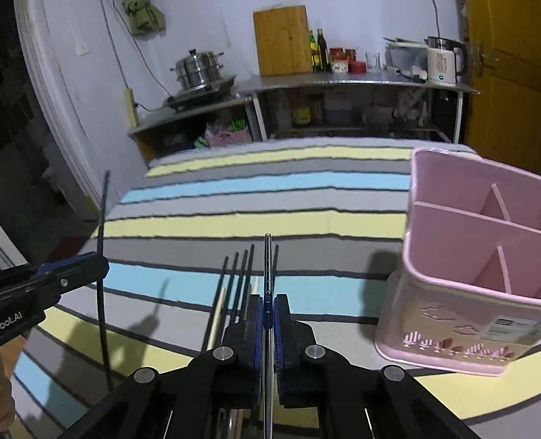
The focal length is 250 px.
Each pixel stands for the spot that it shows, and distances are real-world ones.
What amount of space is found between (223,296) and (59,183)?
86.93 inches

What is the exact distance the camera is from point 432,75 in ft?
2.80

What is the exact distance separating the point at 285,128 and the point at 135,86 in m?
0.97

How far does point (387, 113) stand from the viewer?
1269mm

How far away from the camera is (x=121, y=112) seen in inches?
44.92

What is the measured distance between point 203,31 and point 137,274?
5.225 ft

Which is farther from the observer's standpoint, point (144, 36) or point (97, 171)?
point (144, 36)

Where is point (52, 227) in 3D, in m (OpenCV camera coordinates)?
(-2.396, 0.035, 2.028)

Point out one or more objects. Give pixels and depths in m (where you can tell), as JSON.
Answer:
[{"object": "pink holder", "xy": [485, 259]}, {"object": "thin metal chopstick", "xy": [268, 267]}, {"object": "cloth", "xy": [308, 226], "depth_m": 0.315}]

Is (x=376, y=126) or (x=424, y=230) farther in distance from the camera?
(x=376, y=126)

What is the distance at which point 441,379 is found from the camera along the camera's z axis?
0.14 m

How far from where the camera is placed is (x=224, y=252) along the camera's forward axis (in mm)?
310

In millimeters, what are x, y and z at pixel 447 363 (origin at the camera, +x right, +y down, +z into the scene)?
(148, 115, 145)

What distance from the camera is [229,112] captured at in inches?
46.95

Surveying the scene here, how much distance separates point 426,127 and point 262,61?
1.04 metres

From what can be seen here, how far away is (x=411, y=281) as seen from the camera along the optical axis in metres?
0.12

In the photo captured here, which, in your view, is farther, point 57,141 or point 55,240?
point 55,240

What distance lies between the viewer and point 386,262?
9.83 inches
